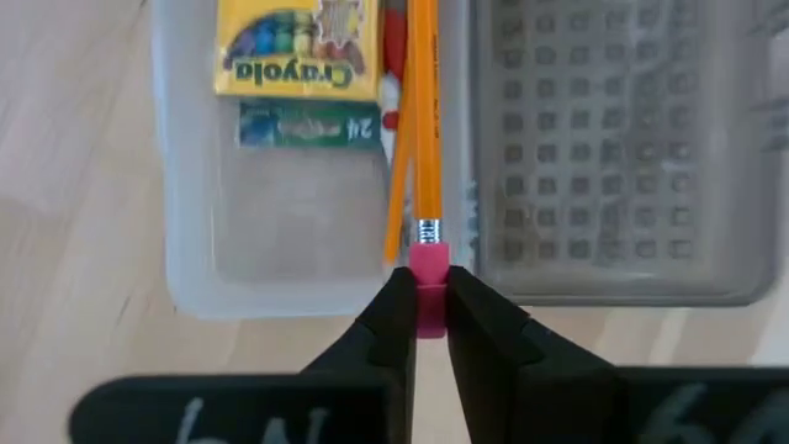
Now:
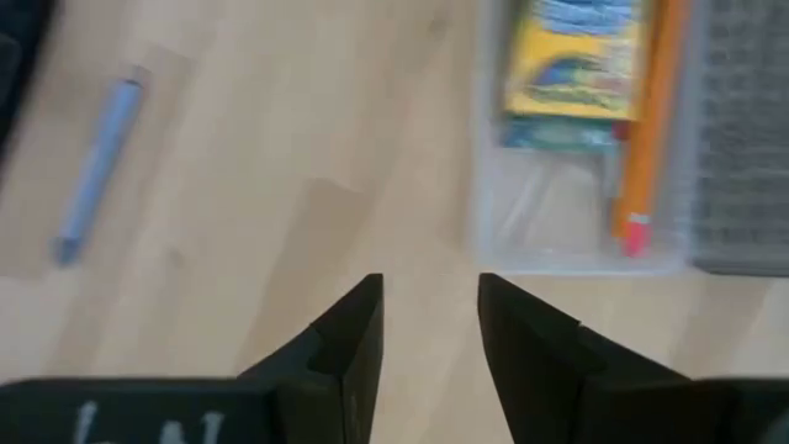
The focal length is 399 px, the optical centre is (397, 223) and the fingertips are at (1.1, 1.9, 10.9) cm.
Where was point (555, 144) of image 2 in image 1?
[307, 140]
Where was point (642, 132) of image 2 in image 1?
[407, 119]
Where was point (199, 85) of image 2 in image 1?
out of view
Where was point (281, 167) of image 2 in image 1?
out of view
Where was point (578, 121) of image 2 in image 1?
[323, 105]
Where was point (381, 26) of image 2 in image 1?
out of view
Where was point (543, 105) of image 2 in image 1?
[258, 85]
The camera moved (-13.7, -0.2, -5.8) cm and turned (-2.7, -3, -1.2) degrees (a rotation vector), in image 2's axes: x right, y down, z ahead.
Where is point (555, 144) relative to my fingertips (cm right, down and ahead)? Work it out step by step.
Match in image 1: (307, 140)
Lens distortion: small
Without the rotation = (307, 140) rotated by (2.7, 3, 1.2) degrees = (330, 119)
Parallax in x = 330 - 555 = -225 px
Pixels from centre = 330 - 397 = -67 px
Depth = (focal length · move right - pixels from centre · move ahead) / parallax = (399 · (-13.7) - (-67) · (-5.8)) / (-225) = (-5466.3 - 388.6) / (-225) = -5854.9 / (-225) = 26.0 cm
Right of the camera = (x - centre x) · depth / focal length = (555 - 397) · 26.0 / 399 = 10.3 cm
Down from the camera = (y - centre y) · depth / focal length = (144 - 223) · 26.0 / 399 = -5.1 cm
Offset = (right, down, depth) - fingertips = (10.3, -5.1, 26.0) - (1.1, 1.9, 10.9) = (9.2, -7.0, 15.1) cm
Between the fingers? no
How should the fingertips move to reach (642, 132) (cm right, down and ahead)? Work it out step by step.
Match in image 1: (407, 119)
Lens distortion: small
Without the rotation = (407, 119) rotated by (2.7, 3, 1.2) degrees = (431, 99)
Parallax in x = 431 - 642 = -211 px
Pixels from centre = 431 - 397 = 34 px
Depth = (focal length · move right - pixels from centre · move ahead) / parallax = (399 · (-13.7) - 34 · (-5.8)) / (-211) = (-5466.3 - (-197.2)) / (-211) = -5269.1 / (-211) = 25.0 cm
Right of the camera ≈ 15.6 cm
Down from the camera ≈ -5.7 cm
Offset = (right, down, depth) - fingertips = (15.6, -5.7, 25.0) - (1.1, 1.9, 10.9) = (14.5, -7.6, 14.1) cm
Between the fingers? no
